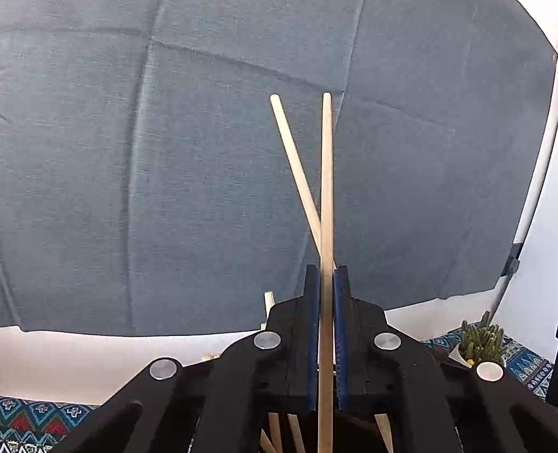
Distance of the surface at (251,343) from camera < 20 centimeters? Yes.
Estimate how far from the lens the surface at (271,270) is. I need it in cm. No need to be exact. 39
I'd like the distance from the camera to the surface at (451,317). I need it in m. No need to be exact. 0.64
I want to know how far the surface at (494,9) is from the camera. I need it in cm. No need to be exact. 38
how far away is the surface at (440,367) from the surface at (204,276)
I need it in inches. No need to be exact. 12
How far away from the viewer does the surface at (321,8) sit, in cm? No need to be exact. 29
